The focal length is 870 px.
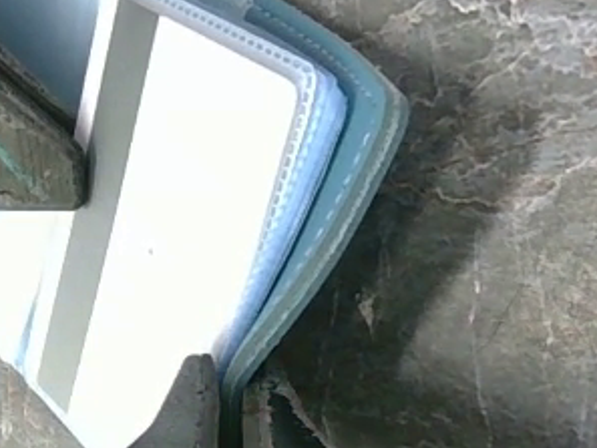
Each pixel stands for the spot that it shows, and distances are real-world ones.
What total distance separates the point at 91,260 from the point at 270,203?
0.051 m

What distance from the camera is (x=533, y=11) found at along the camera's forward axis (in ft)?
0.410

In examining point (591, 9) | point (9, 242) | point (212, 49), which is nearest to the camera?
point (591, 9)

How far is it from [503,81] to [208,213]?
5.0 centimetres

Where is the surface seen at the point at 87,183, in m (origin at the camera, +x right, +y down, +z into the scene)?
(-0.041, -0.008, 0.165)

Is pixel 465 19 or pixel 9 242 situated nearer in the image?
pixel 465 19

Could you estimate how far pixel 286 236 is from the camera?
0.127 metres

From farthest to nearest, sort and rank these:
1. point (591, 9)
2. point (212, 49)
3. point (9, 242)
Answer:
point (9, 242)
point (212, 49)
point (591, 9)

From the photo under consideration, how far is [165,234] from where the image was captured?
14.9 centimetres

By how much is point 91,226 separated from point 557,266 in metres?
0.088

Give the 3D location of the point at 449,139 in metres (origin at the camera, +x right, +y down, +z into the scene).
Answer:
(0.022, -0.012, 0.133)

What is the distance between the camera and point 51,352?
177mm

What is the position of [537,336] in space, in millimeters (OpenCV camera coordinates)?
(33, 16, 123)

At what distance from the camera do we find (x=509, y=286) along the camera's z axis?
126 millimetres

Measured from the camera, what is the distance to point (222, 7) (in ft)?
0.478

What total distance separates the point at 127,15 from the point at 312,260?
0.062 metres

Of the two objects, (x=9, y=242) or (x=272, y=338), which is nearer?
(x=272, y=338)

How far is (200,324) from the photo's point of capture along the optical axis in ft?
0.470

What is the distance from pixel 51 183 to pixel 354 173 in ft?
0.222

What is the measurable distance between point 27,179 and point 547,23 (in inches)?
3.79

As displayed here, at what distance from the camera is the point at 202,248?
0.143 meters

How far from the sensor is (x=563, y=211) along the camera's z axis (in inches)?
4.76

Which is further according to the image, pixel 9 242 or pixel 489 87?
pixel 9 242
